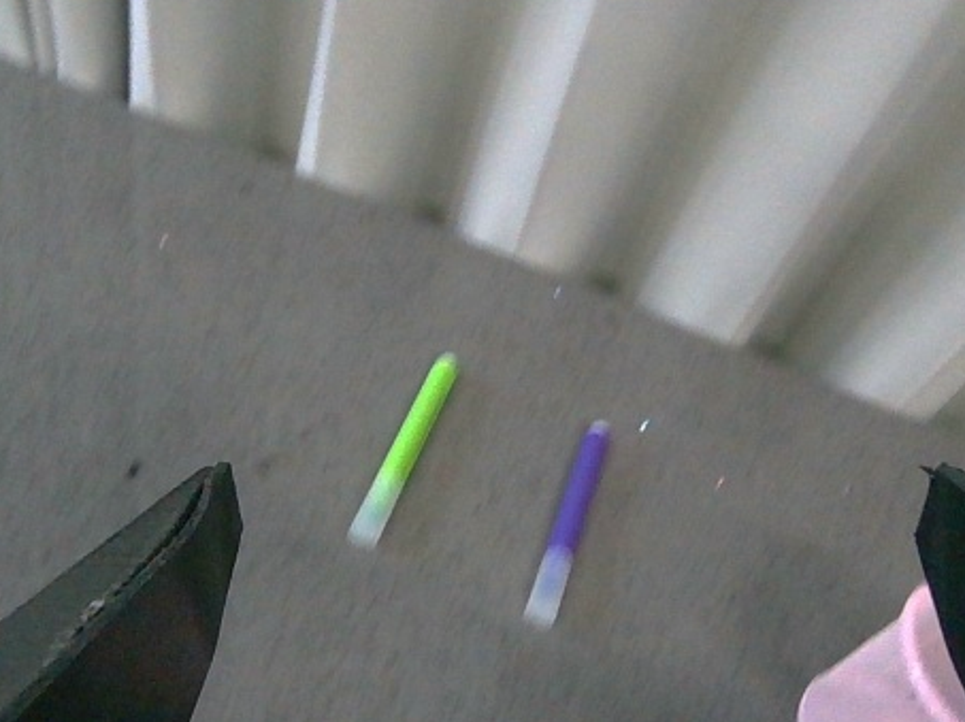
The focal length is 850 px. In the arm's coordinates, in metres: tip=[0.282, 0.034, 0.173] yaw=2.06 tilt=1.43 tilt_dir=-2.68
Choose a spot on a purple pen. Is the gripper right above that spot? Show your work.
Purple pen: pixel (546, 597)
Where the gripper would land: below the picture
Gap right in the picture ≈ 0.096 m
Gap up in the picture ≈ 0.184 m
Picture right, in the arm's axes = (cos(yaw), sin(yaw)) = (cos(2.06), sin(2.06)) = (-0.470, 0.883)
Picture up, in the arm's axes = (-sin(yaw), cos(yaw)) = (-0.883, -0.470)
Move = gap right · picture right + gap up · picture up = 0.096 · (-0.470, 0.883) + 0.184 · (-0.883, -0.470) = (-0.208, -0.002) m
New position = tip + move = (0.282, 0.034) + (-0.208, -0.002) = (0.074, 0.032) m
Length of the move = √((-0.208)² + (-0.002)²) = 0.208 m
Lined up (within 0.02 m)? 0.208 ≥ 0.02, so no
